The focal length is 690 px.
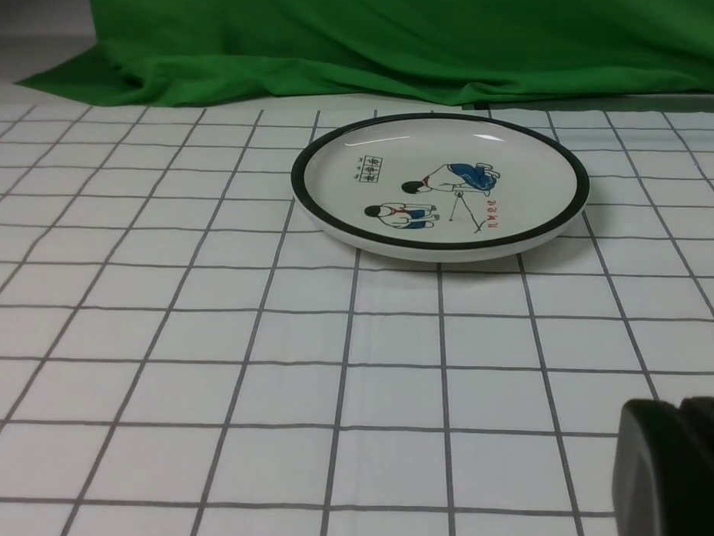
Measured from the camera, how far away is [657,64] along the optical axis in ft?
1.950

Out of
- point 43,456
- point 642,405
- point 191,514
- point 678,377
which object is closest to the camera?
point 642,405

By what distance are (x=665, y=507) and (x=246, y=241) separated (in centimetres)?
35.4

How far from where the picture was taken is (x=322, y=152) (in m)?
0.474

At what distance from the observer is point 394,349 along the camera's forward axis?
33.6 cm

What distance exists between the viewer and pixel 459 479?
0.271 m

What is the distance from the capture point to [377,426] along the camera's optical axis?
0.296 meters

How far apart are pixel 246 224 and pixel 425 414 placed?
0.625ft

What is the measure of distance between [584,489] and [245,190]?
0.298m

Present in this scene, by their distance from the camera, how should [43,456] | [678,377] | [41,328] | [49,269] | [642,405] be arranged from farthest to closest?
[49,269]
[41,328]
[678,377]
[43,456]
[642,405]

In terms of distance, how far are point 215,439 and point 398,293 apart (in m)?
0.127

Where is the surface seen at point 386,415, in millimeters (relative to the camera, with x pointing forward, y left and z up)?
(301, -13, -64)

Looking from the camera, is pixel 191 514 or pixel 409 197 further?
pixel 409 197

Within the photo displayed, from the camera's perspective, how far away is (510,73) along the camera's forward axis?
23.69 inches

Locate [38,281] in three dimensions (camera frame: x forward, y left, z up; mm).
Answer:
(391, 172, -8)

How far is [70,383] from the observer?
1.067 ft

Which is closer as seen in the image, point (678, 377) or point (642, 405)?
point (642, 405)

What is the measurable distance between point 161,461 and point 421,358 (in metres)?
0.123

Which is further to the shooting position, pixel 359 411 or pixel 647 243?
pixel 647 243

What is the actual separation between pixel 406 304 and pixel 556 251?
103 millimetres

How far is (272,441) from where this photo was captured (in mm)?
292

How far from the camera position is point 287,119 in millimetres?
568

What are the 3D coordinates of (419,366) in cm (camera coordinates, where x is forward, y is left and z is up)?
(32.6, -2.9, -4.7)
